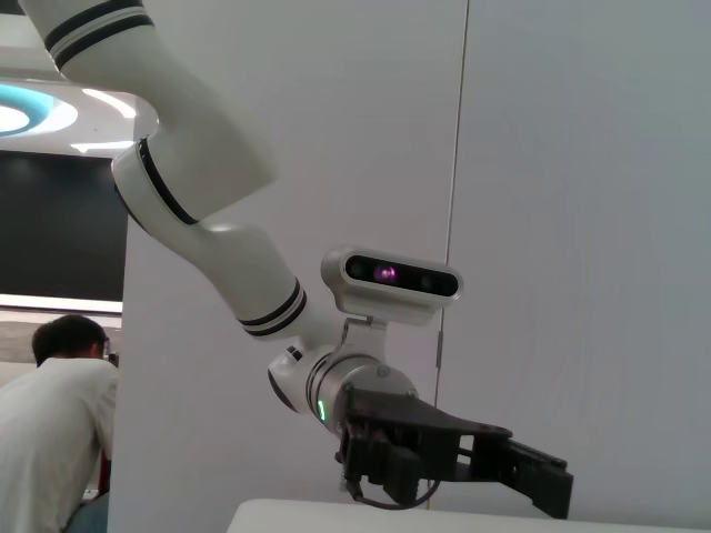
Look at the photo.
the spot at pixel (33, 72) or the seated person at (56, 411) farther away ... spot at pixel (33, 72)
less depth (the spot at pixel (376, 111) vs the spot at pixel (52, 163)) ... spot at pixel (376, 111)
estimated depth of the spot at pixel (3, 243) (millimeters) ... 5208
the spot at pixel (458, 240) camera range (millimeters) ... 749
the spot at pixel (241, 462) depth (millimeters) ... 771
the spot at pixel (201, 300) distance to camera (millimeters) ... 766
